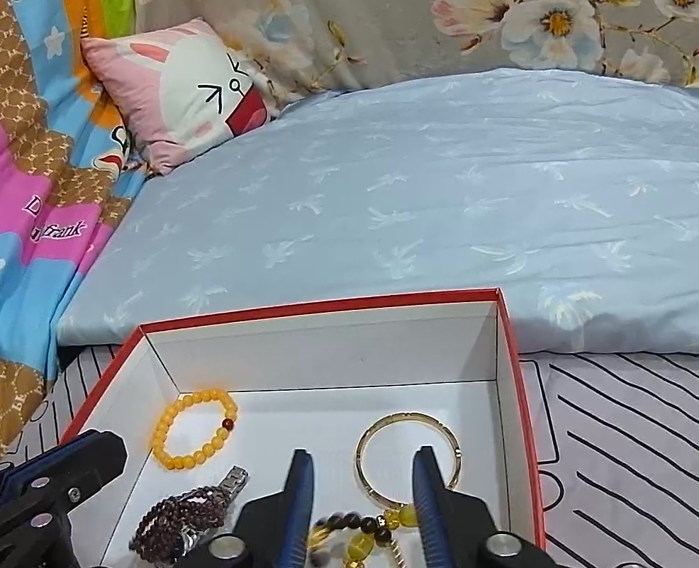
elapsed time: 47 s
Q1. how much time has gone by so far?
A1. 47 seconds have gone by.

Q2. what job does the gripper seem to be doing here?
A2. picking up or sorting jewelry

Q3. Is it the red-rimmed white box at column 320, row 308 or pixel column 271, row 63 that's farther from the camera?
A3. pixel column 271, row 63

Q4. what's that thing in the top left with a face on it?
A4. it's a pink and white cushion with a cartoon face.

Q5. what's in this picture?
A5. a gripper is over an open box with a few bracelets in it, set on a bed with a blue pillow and a pink cartoon cushion.

